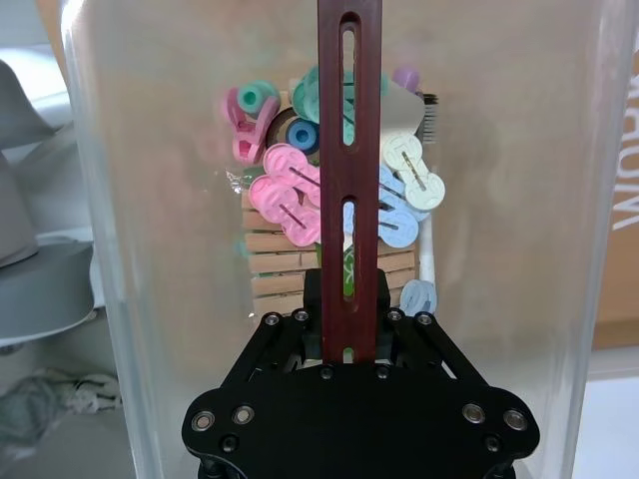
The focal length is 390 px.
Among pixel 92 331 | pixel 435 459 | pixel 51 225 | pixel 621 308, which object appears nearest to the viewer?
pixel 435 459

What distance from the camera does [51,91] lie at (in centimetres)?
51.0

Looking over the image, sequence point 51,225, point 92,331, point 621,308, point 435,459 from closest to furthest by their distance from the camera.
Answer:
point 435,459 < point 621,308 < point 51,225 < point 92,331

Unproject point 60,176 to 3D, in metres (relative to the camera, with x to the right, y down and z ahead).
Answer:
(-0.348, -0.086, 0.526)

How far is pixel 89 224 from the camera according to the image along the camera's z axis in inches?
21.76

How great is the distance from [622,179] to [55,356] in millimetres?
1319

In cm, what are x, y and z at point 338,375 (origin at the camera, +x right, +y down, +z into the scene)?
(0.7, 4.2, 12.2)

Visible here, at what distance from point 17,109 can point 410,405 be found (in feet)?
1.675

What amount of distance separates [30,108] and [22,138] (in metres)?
0.039

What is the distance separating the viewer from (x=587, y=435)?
15.00 inches

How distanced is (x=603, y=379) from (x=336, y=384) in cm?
37.0

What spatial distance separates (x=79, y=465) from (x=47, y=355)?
39.5 cm

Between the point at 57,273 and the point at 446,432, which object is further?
the point at 57,273

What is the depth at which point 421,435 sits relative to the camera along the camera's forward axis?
0.103 m

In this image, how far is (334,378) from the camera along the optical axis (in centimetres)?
12.0

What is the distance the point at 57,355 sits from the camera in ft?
3.594

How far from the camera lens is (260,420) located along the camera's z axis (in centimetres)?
10.8

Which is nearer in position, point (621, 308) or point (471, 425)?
point (471, 425)

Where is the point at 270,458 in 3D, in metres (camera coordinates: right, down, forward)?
(-0.012, 0.055, 0.098)

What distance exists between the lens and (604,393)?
36.7 centimetres

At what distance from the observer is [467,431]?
0.104 meters

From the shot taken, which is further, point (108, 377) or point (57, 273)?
point (108, 377)

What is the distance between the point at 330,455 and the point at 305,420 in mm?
12
